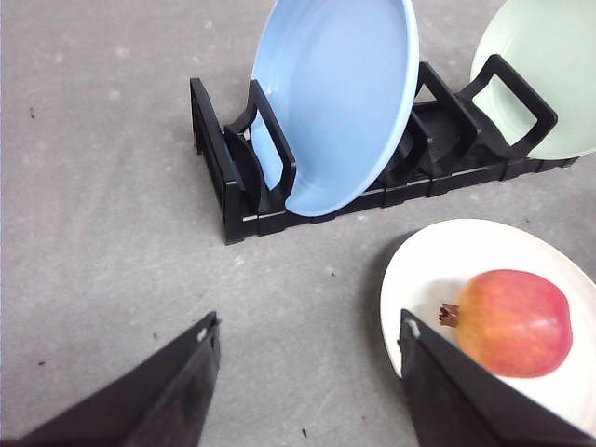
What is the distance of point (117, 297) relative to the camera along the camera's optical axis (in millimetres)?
322

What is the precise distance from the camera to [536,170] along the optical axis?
0.48m

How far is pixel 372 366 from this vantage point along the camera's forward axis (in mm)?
322

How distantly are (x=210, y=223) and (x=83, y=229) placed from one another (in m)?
0.10

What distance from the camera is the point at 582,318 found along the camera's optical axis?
364 millimetres

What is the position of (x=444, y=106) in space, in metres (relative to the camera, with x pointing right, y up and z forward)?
(0.130, 0.113, 0.411)

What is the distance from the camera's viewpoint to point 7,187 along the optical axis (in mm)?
362

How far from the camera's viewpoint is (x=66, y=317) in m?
0.31

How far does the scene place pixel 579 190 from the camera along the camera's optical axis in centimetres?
47.4

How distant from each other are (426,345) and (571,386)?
304 millimetres

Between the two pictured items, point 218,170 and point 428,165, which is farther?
point 428,165

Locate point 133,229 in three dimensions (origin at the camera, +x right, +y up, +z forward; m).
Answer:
(-0.148, -0.006, 0.357)

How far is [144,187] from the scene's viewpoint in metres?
0.38

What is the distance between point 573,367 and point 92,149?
0.46m

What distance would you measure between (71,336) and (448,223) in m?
0.32

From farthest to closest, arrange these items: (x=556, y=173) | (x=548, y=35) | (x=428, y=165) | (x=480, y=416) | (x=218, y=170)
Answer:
1. (x=556, y=173)
2. (x=548, y=35)
3. (x=428, y=165)
4. (x=218, y=170)
5. (x=480, y=416)

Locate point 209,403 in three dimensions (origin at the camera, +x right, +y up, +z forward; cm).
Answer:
(-2.7, -4.8, 11.3)

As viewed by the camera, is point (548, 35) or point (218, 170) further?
point (548, 35)

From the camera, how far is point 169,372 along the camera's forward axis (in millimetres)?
90

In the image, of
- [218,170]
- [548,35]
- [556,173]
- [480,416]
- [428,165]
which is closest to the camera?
[480,416]

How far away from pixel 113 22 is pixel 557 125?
52.2 cm

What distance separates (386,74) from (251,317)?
206 millimetres

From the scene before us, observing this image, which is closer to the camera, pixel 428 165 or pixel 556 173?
pixel 428 165
